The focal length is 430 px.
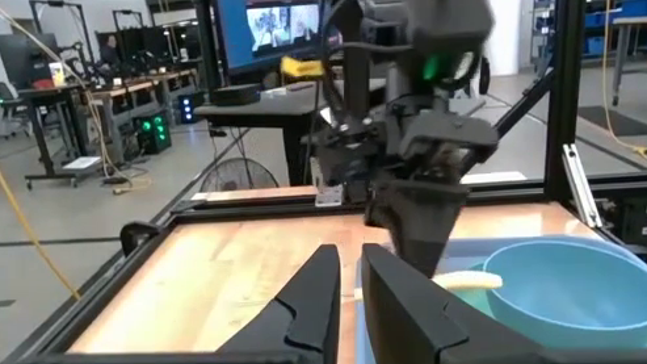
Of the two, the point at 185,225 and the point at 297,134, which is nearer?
the point at 185,225

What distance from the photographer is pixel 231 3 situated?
3.948 ft

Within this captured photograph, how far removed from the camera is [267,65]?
1.38 meters

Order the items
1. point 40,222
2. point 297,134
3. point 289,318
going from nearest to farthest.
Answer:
point 289,318 → point 297,134 → point 40,222

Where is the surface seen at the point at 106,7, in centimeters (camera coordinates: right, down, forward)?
(-285.7, -230.2, 544.5)

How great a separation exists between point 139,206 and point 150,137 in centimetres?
176.7

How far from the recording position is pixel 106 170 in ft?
14.26

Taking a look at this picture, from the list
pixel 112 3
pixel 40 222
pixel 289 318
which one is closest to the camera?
pixel 289 318

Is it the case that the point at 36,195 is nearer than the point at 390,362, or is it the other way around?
the point at 390,362

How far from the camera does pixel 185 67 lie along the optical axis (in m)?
5.39

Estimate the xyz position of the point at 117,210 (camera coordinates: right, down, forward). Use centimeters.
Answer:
(-169.5, 23.7, 340.7)

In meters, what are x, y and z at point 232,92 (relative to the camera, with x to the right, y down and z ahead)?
(-0.294, -0.288, 1.364)

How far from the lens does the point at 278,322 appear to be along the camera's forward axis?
6.6 centimetres

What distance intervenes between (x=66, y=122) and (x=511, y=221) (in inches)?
189.60

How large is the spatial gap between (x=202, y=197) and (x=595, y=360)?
0.98 m

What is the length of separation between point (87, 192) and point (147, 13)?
289.2cm

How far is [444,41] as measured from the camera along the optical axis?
300mm

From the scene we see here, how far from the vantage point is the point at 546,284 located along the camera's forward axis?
48.3 centimetres

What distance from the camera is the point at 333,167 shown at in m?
0.35

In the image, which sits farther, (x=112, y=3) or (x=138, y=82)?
(x=112, y=3)

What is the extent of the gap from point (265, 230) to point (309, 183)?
514mm

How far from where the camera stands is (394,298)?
3.05 inches

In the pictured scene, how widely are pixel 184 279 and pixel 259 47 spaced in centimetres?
88.5
